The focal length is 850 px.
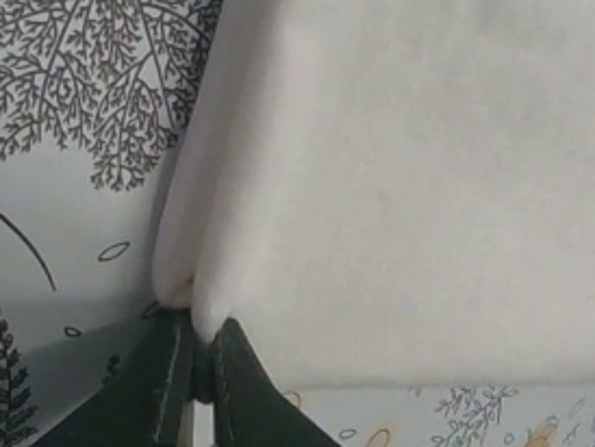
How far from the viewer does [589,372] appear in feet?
0.668

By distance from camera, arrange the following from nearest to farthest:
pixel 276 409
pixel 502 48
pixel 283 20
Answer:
pixel 276 409, pixel 283 20, pixel 502 48

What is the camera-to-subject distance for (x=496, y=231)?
16.6 centimetres

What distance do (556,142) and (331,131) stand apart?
0.054m

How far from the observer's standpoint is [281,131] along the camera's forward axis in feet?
0.423

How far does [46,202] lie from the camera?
0.402 feet

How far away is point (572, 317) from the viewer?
188 millimetres

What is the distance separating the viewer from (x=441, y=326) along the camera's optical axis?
0.547 feet

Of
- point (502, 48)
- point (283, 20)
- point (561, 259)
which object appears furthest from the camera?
point (561, 259)

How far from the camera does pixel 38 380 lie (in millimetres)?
134

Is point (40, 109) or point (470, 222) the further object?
point (470, 222)

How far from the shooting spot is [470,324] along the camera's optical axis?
6.72 inches

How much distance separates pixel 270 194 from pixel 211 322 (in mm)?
23

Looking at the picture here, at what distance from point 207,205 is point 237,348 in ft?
0.082

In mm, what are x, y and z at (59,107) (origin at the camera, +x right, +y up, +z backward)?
(-34, 16, -118)

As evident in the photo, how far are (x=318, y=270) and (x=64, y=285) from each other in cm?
4.3

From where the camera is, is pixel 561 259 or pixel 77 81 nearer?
pixel 77 81

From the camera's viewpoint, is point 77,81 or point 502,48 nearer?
point 77,81

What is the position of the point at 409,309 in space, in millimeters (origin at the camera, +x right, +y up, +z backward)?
(20, -16, -161)

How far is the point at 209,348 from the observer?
0.130 meters

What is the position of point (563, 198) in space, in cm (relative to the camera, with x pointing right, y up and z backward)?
(5.2, 0.5, -17.5)

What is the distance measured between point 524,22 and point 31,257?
0.092 meters

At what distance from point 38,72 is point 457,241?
0.084 m
